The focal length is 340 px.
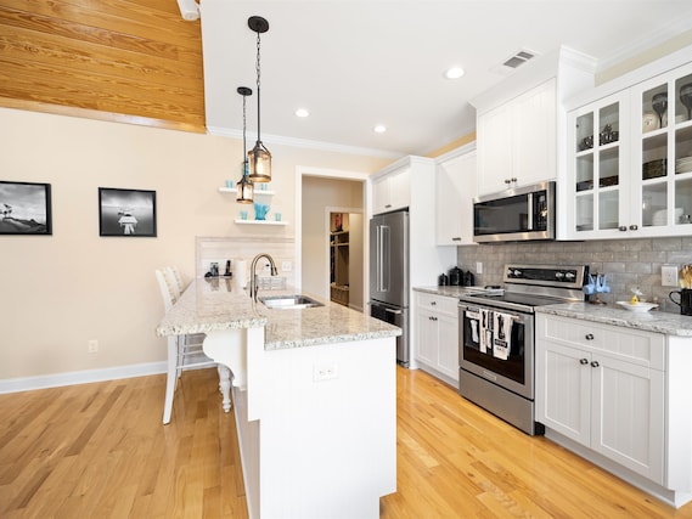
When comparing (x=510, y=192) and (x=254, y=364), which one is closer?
(x=254, y=364)

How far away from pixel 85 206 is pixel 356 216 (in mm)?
4174

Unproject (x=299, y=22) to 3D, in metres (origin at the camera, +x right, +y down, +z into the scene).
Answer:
(-0.26, -1.38, 2.01)

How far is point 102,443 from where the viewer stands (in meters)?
2.33

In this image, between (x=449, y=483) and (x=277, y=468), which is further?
(x=449, y=483)

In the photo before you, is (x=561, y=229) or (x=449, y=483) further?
(x=561, y=229)

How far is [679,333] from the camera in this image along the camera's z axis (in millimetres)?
1509

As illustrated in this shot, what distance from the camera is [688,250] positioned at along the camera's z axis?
6.33 feet

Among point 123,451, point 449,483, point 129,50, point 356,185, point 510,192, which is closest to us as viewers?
point 449,483

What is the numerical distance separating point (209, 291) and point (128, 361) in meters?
1.98

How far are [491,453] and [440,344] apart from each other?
1198mm

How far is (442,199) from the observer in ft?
12.0

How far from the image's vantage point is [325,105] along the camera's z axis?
3.13 metres

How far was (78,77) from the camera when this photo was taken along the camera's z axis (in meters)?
3.32

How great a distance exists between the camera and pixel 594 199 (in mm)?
2213

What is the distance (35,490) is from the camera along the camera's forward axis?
1868mm

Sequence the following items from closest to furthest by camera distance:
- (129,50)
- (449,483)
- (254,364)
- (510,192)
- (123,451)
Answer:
(254,364)
(449,483)
(123,451)
(510,192)
(129,50)

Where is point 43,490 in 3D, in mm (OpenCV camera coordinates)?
(-1575, 1205, 1868)

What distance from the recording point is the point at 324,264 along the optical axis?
580 centimetres

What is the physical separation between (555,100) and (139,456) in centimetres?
358

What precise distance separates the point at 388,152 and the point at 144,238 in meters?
3.03

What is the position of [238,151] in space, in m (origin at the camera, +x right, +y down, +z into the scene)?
(-1.18, -1.20, 3.88)

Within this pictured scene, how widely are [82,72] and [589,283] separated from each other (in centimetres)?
469
